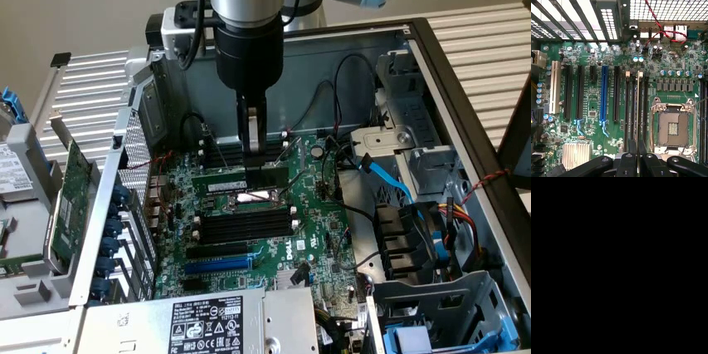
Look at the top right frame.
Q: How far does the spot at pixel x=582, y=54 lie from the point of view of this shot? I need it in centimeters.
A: Looks like 25.4 centimeters.
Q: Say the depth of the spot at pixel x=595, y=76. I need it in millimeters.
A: It's 248 millimeters away.
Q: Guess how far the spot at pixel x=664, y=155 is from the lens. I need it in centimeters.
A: The spot at pixel x=664, y=155 sits about 22.8 centimeters away.
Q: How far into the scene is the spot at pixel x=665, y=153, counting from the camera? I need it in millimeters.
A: Roughly 230 millimeters.
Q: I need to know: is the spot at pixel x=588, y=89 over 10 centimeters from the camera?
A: yes
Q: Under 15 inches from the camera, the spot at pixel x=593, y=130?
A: yes
